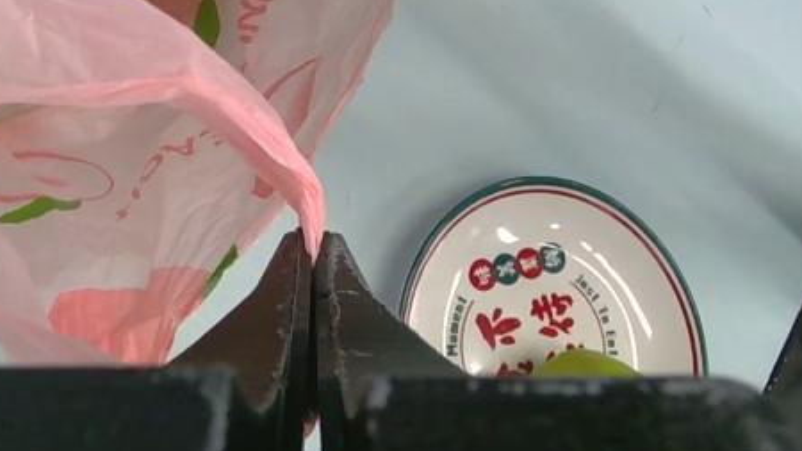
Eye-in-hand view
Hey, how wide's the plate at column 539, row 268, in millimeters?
~103 mm

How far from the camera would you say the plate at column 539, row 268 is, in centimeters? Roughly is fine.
~41 cm

